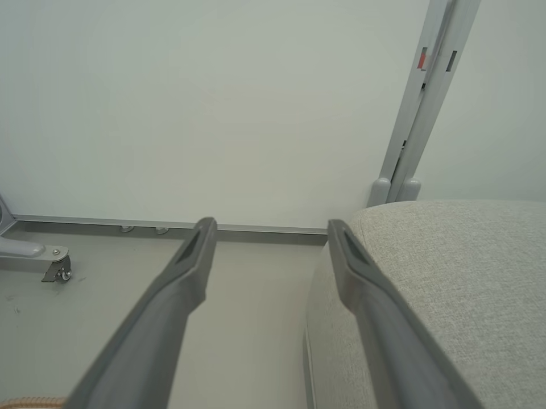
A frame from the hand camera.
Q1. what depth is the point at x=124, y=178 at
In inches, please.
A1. 25 in

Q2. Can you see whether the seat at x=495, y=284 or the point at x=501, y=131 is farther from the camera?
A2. The point at x=501, y=131

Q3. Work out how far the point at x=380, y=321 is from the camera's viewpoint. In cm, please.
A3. 7 cm

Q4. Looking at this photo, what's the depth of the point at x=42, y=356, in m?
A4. 0.50 m

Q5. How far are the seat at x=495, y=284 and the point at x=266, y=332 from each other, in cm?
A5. 43 cm

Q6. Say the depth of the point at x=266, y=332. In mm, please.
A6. 569 mm

